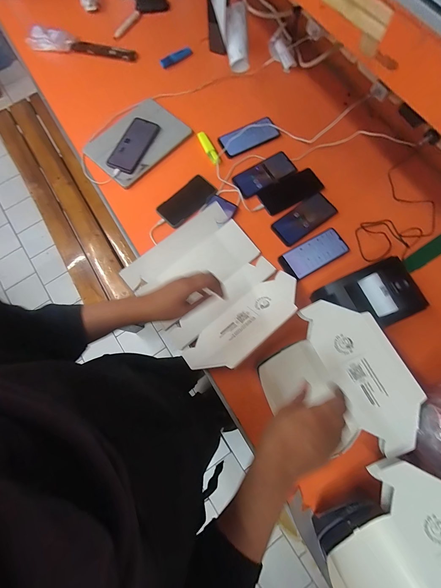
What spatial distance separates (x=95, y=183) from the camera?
0.651 m

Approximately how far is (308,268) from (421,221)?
0.306 metres

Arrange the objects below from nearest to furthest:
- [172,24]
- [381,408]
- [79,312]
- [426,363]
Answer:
1. [79,312]
2. [381,408]
3. [426,363]
4. [172,24]

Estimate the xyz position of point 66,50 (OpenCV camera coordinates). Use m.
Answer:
(-0.489, -0.775, 0.787)

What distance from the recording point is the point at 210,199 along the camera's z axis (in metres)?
0.635

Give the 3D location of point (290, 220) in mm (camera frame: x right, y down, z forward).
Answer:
(176, -183, 618)

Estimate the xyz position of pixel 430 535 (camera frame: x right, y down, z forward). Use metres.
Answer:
(0.310, 0.357, 0.366)

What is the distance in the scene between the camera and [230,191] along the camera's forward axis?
2.063 ft

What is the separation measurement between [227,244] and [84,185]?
2.937 feet

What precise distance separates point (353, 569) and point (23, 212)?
2.136 metres

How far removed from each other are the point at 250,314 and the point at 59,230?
36.73 inches

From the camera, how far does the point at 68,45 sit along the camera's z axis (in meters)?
0.782

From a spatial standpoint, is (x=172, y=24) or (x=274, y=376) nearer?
(x=274, y=376)

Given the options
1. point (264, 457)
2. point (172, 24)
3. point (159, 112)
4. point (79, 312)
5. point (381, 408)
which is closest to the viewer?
point (264, 457)

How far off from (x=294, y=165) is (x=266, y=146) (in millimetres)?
97

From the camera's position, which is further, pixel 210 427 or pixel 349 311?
pixel 210 427

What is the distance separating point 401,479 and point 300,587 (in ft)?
3.719

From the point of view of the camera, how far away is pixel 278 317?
0.487m

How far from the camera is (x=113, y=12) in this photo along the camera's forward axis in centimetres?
84.6

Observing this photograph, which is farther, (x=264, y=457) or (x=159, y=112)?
(x=159, y=112)

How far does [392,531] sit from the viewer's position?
381 millimetres

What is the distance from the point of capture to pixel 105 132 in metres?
0.689

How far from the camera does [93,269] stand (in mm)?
986
